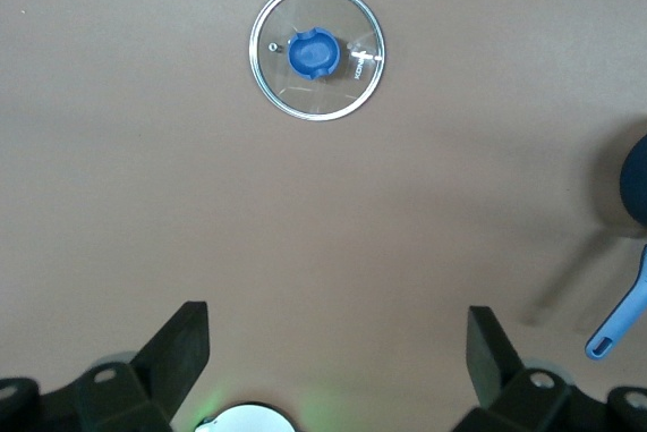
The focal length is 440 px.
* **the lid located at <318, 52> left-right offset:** 2 in to the left
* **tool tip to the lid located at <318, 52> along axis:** 15 in
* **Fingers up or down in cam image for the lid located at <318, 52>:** up
